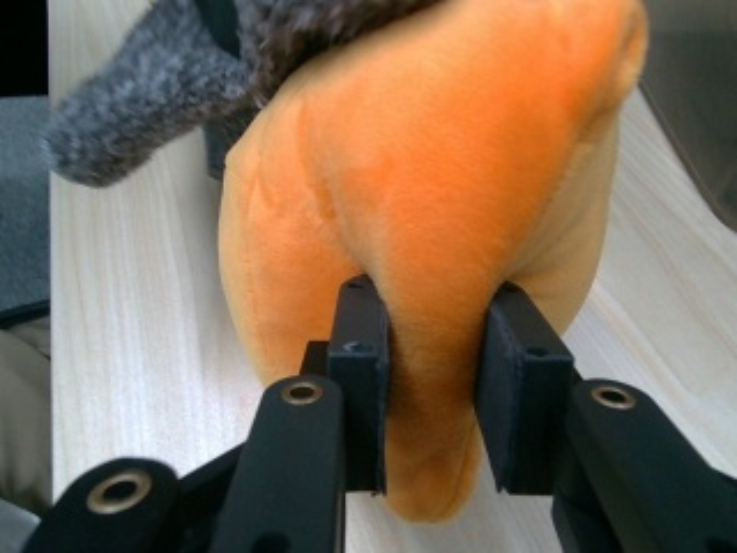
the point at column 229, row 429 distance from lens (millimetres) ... 185
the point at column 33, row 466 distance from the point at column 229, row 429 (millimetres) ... 153
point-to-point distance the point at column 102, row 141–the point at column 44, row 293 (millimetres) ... 1056
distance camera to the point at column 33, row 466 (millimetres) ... 263
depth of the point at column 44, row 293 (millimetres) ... 1016
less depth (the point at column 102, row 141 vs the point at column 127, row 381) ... point at column 102, row 141
